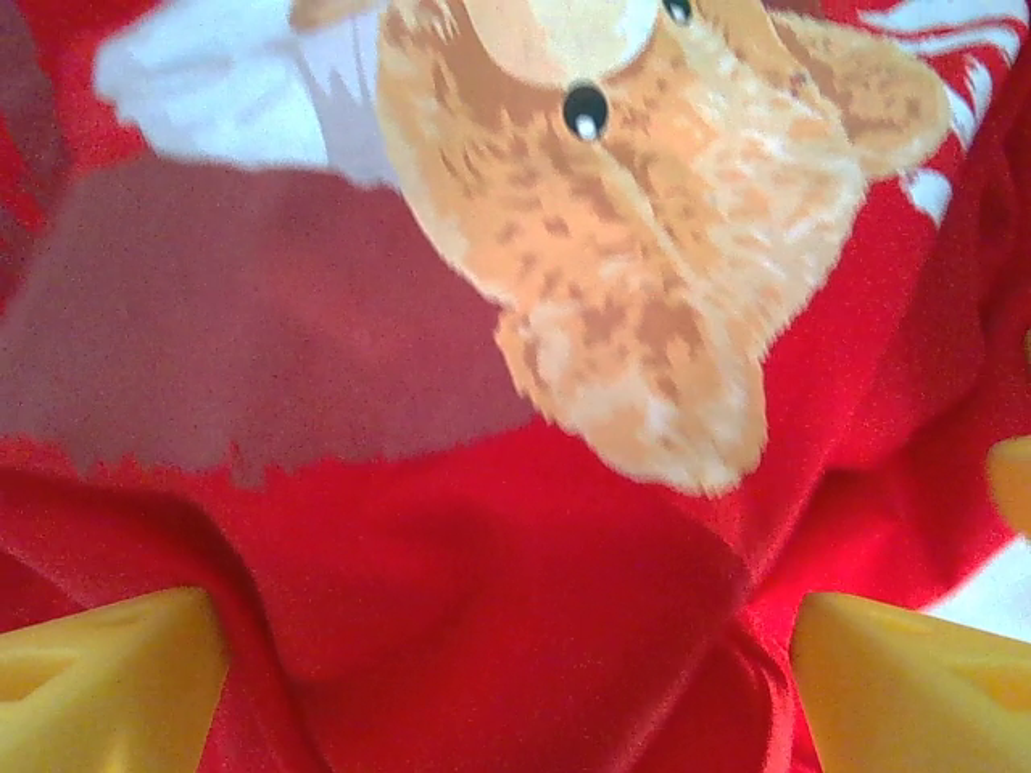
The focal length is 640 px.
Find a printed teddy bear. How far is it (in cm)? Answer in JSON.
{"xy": [645, 242], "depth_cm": 10.8}
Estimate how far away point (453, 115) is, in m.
0.110
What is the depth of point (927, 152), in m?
0.128
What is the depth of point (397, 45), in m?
0.110
